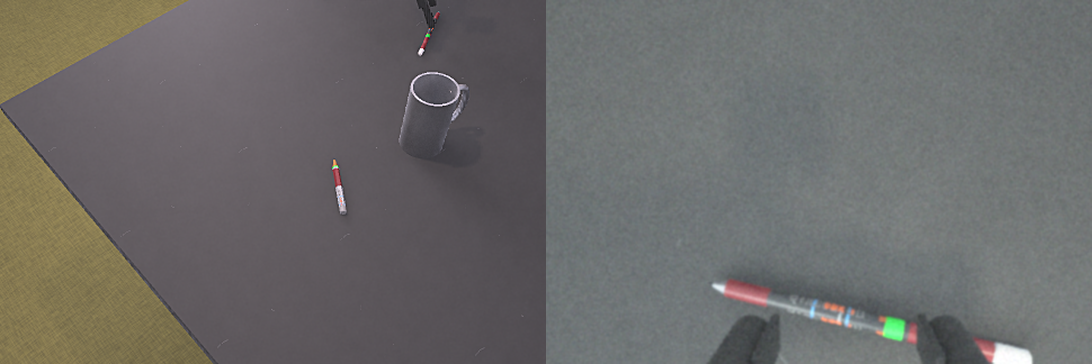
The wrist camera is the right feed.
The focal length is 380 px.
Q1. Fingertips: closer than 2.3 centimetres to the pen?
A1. No.

